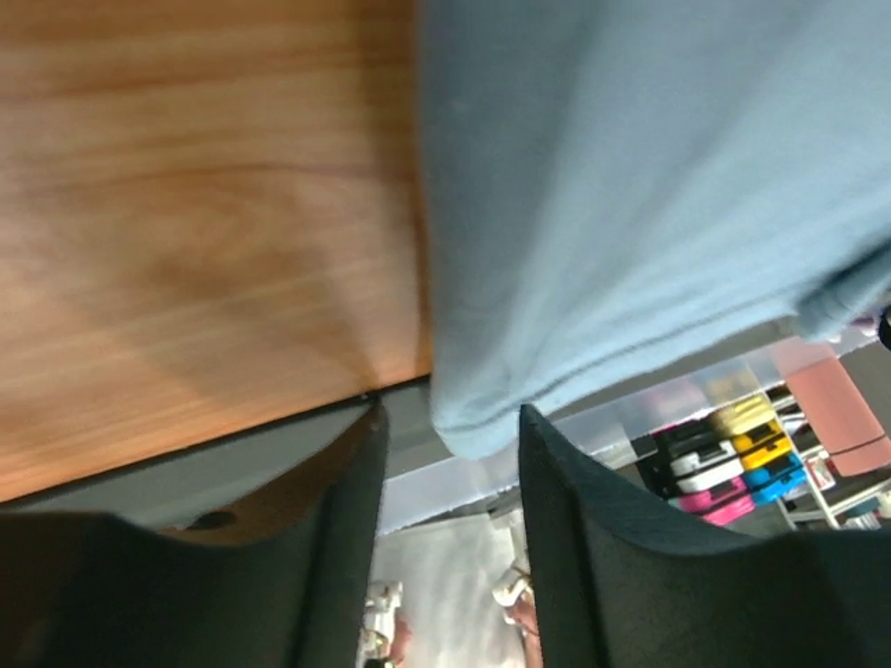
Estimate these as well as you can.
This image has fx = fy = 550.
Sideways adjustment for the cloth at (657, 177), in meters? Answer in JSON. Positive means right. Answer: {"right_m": 0.033}
